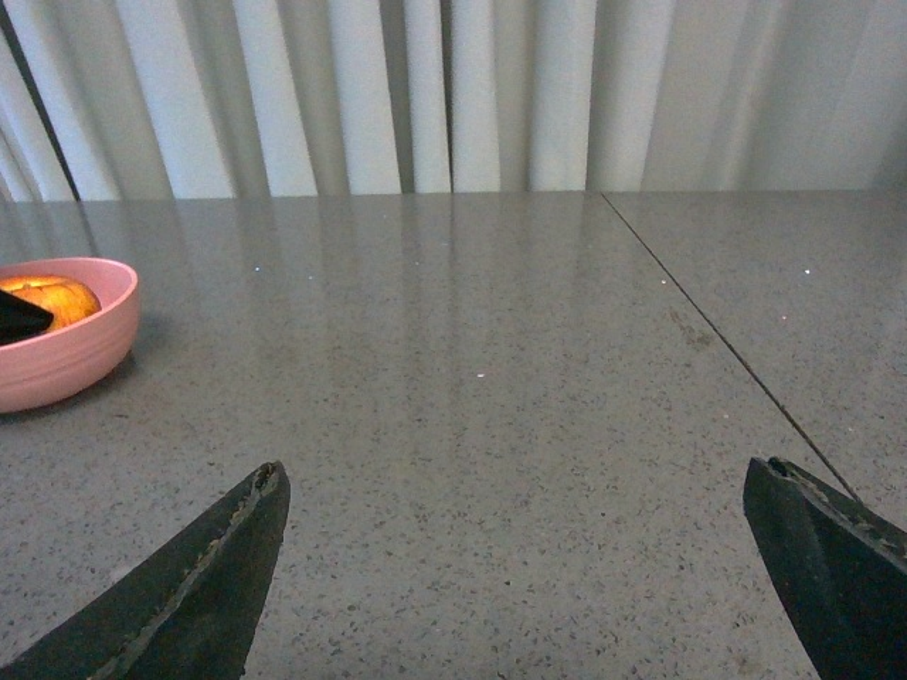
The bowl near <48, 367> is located 29 cm from the end effector's fingertips.
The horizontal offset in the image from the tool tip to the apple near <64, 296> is 24 cm to the left.
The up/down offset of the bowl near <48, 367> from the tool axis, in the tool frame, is 9 cm down.
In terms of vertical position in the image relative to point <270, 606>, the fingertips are further up.
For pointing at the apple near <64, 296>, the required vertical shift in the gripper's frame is down.
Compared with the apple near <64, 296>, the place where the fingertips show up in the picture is lower.
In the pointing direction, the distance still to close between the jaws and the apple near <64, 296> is 23 cm.
